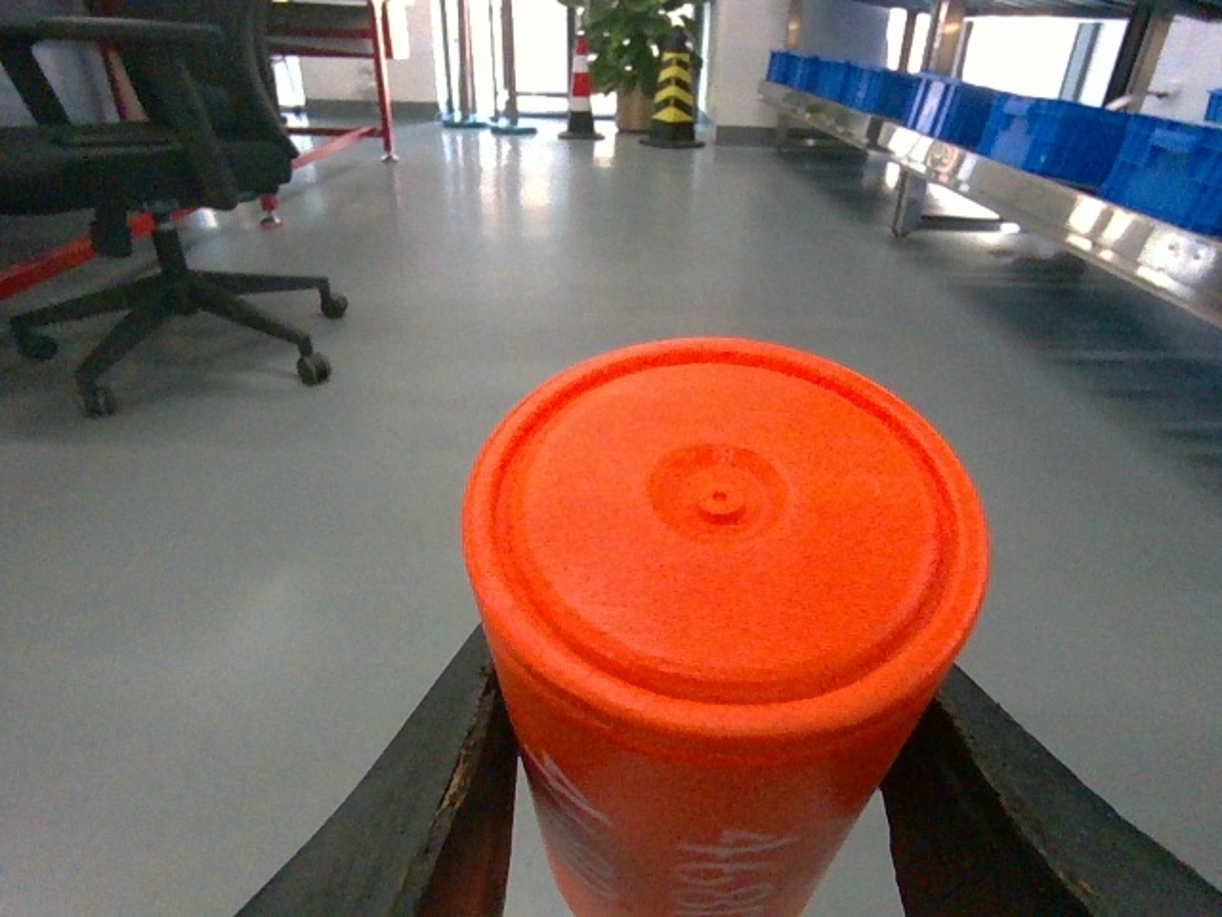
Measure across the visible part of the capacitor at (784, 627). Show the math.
True span ≈ 4.0 cm
Edges: (484, 627), (972, 627)
Span in pixels = 972 − 484 = 488 px
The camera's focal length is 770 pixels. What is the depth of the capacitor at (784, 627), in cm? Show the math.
Depth = focal length × true span / span in pixels = 770 × 4.0 / 488 = 6.3 cm
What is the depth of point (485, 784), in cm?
7.0
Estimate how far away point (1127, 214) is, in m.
1.30
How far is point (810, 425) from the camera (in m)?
0.07
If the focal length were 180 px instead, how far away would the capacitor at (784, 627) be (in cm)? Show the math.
Depth = focal length × true span / span in pixels = 180 × 4.0 / 488 = 1.5 cm
